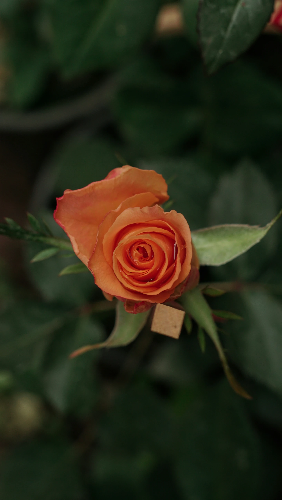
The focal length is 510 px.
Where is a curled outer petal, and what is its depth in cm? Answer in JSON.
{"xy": [102, 202], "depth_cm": 22.3}
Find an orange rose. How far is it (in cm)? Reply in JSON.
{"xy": [130, 238], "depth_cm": 21.3}
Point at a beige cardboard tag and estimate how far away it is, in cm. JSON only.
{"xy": [168, 320], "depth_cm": 22.4}
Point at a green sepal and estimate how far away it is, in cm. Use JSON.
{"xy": [120, 330], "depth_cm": 23.9}
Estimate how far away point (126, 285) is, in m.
0.215
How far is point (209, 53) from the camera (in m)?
0.268
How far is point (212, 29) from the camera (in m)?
0.266
